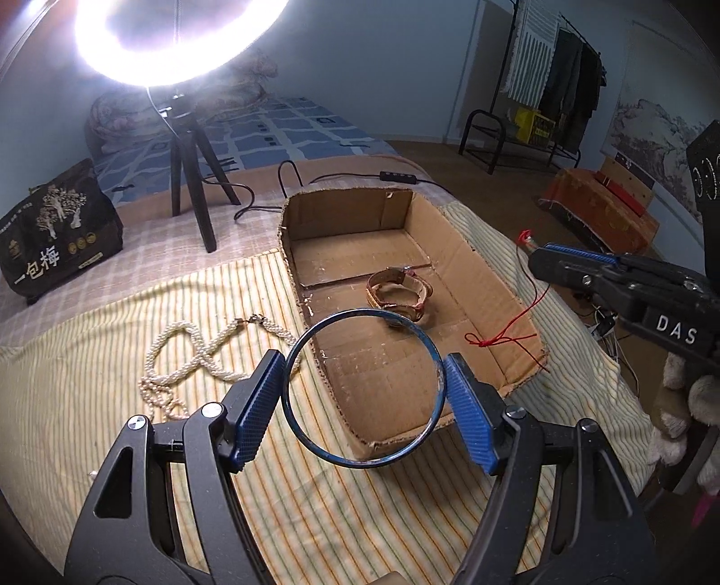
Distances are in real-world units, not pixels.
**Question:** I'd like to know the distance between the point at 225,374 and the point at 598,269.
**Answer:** 263 millimetres

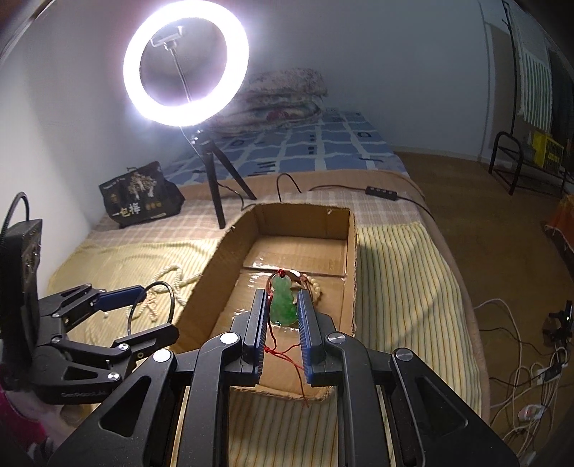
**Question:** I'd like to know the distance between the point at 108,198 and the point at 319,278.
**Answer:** 588 millimetres

